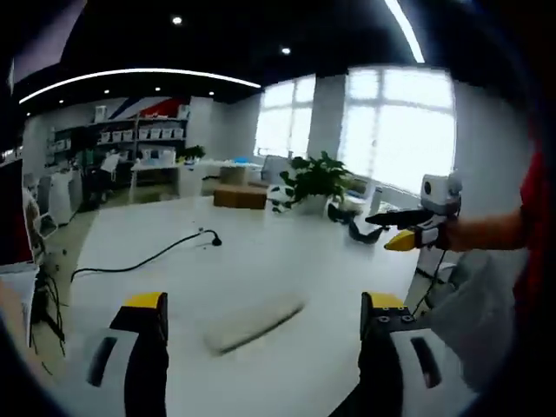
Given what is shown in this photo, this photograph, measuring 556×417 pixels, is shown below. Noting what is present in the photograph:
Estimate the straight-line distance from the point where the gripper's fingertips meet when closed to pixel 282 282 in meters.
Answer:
0.388

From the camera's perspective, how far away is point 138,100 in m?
3.757

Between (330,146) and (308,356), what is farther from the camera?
(330,146)

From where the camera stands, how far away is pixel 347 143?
2.680 meters

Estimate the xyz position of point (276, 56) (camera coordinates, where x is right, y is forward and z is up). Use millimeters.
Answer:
(94, 2948, 3357)

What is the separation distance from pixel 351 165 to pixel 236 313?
2.840 metres

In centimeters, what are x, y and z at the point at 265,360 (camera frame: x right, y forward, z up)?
(-1.3, 25.4, -27.1)

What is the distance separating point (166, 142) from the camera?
15.417 feet

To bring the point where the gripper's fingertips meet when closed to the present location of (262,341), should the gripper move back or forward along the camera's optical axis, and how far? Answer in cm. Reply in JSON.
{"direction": "forward", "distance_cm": 17.0}

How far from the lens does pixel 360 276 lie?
1.718ft

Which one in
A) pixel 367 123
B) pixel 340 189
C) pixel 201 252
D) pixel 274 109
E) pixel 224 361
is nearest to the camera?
pixel 224 361

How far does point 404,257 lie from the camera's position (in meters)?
0.646

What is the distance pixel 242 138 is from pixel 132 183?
11.444 feet

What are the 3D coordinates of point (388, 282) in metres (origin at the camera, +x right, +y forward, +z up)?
(0.384, 0.486, -0.237)

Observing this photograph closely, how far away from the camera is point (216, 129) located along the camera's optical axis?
18.405ft

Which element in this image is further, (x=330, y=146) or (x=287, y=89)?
(x=287, y=89)

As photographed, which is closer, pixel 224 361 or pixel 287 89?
pixel 224 361

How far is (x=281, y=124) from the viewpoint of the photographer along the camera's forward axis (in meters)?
3.936

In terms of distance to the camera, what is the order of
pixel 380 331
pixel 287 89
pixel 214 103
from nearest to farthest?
pixel 380 331 < pixel 287 89 < pixel 214 103

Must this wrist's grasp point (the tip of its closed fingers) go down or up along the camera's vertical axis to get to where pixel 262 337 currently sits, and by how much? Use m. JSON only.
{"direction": "down", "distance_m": 0.202}

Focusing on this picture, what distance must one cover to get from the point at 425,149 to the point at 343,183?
1803 mm

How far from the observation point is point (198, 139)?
5315 millimetres

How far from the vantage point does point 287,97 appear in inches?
143.23

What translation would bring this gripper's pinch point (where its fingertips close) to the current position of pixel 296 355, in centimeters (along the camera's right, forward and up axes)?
(4.8, 14.2, -22.2)

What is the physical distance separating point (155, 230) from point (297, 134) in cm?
353.7

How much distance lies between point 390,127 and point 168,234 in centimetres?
283.8

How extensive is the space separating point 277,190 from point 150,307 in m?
1.030
